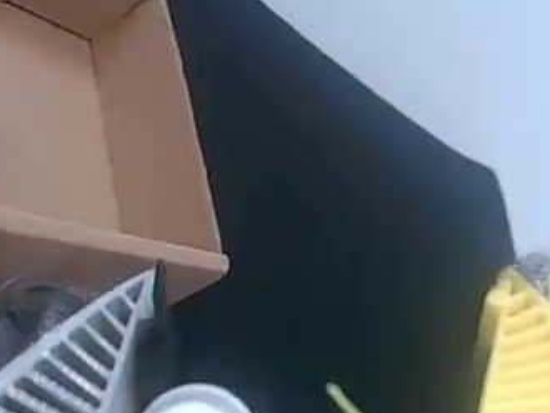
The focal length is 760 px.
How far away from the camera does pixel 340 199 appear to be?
0.521 metres

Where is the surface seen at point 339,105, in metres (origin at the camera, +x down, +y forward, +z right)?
(-0.081, 0.607, 0.052)

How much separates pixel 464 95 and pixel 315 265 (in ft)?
1.955

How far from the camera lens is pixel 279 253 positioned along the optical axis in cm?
42.5

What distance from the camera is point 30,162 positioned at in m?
0.312

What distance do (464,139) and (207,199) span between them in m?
0.713

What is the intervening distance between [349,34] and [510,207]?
372 mm

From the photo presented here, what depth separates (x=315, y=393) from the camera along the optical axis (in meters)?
0.388

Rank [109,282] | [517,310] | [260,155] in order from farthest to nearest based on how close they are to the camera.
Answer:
1. [260,155]
2. [109,282]
3. [517,310]

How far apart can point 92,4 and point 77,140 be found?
2.95 inches

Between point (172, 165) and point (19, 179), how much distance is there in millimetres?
65

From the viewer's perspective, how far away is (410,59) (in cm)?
103.8

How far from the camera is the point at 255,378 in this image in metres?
0.356

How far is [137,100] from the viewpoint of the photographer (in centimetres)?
35.5

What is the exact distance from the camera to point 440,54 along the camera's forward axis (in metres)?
1.004

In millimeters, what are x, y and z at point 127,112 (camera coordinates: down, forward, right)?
(-45, 356, -70)

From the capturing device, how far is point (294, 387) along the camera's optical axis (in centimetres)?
37.6

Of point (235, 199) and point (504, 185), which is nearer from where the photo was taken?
point (235, 199)

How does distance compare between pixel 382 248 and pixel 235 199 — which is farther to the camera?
pixel 382 248

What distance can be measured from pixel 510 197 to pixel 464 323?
1.222 feet

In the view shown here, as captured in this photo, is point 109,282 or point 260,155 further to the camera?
point 260,155

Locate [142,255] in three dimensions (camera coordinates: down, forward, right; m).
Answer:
(0.018, 0.279, -0.049)

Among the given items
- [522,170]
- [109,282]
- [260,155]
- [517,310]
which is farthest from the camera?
[522,170]
